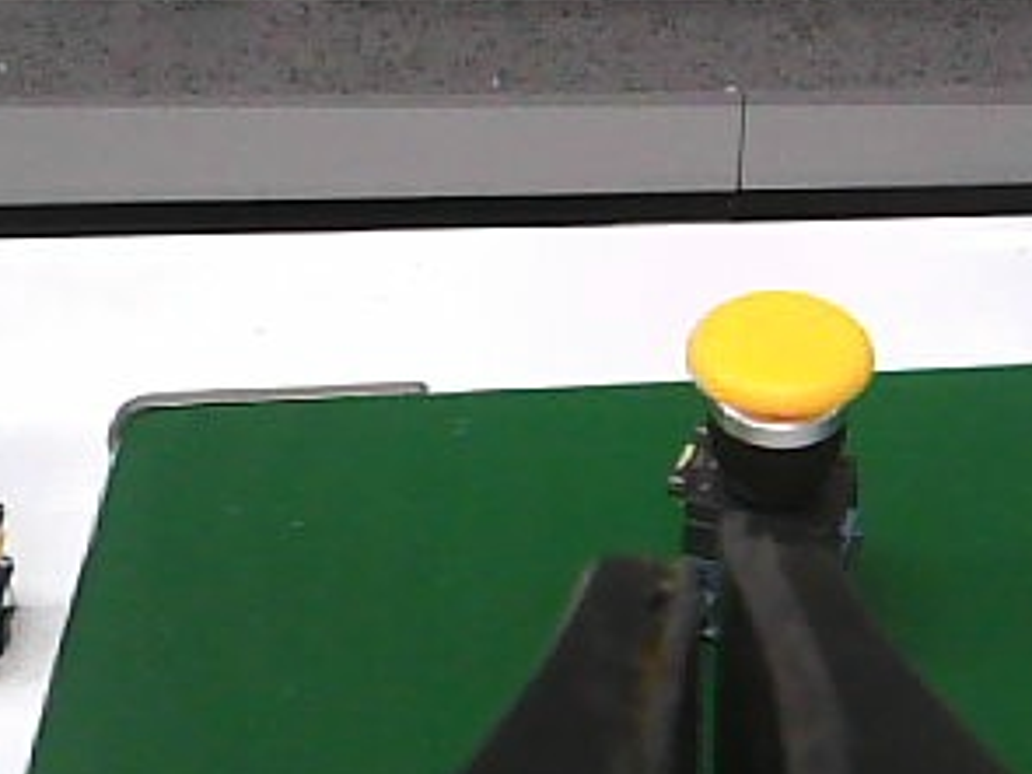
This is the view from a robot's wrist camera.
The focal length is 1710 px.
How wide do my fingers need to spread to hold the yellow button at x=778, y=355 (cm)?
3.8 centimetres
